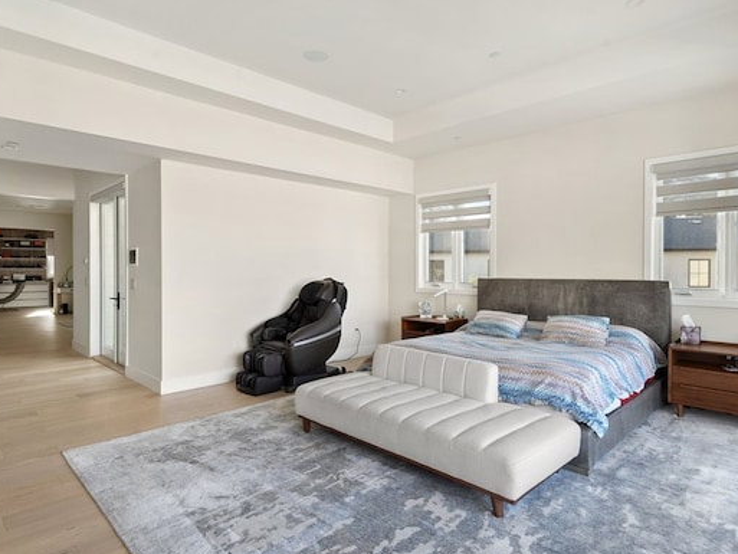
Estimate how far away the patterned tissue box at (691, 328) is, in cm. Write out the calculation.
Edges: (688, 314), (688, 344)
True size ≈ 26.4 cm
Size in pixels = 344 − 314 = 30 px
Focal length ≈ 450 px
Distance = focal length × true size / size in pixels = 450 × 26.4 / 30 = 396.0 cm
